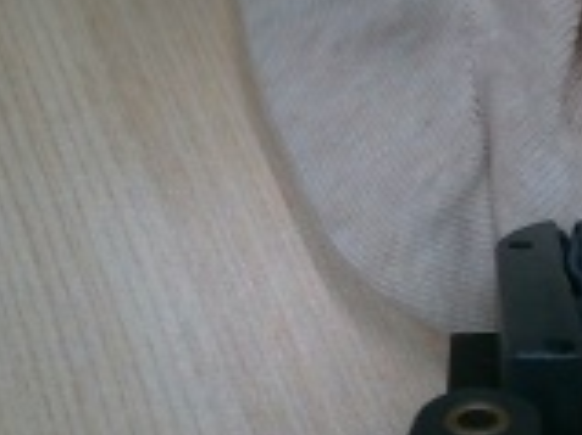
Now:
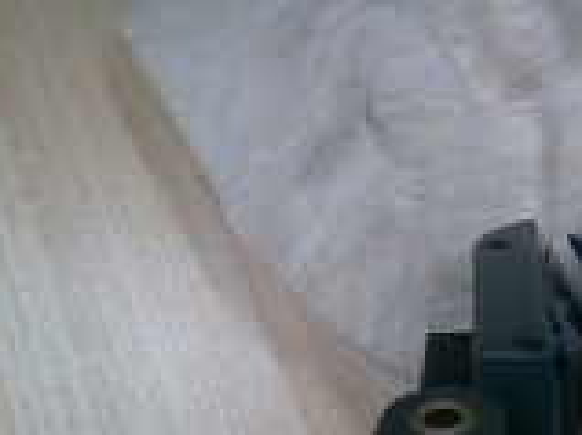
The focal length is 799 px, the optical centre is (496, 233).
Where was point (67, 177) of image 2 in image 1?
[171, 109]
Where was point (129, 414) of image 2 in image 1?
[258, 360]
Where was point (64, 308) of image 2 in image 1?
[180, 249]
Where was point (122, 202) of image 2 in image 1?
[231, 136]
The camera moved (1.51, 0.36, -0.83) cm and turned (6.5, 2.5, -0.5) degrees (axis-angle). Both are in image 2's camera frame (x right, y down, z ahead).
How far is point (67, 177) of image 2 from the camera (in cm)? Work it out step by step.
In image 1: (171, 109)
Lens distortion: small
With the camera's turn undone = (171, 109) rotated by (-6.5, -2.5, 0.5) degrees = (134, 196)
Parallax in x = 134 - 67 = 67 px
Pixels from centre = 134 - 496 = -362 px
Depth = (focal length * move right - pixels from centre * move ahead) / parallax = (799 * 1.51 - (-362) * (-0.83)) / 67 = (1206.49 - 300.46) / 67 = 906.03 / 67 = 13.5 cm
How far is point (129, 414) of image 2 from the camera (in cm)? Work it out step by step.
In image 1: (258, 360)
Lens distortion: small
With the camera's turn undone = (258, 360) rotated by (-6.5, -2.5, 0.5) degrees = (211, 455)
Parallax in x = 211 - 129 = 82 px
Pixels from centre = 211 - 496 = -285 px
Depth = (focal length * move right - pixels from centre * move ahead) / parallax = (799 * 1.51 - (-285) * (-0.83)) / 82 = (1206.49 - 236.55) / 82 = 969.94 / 82 = 11.8 cm
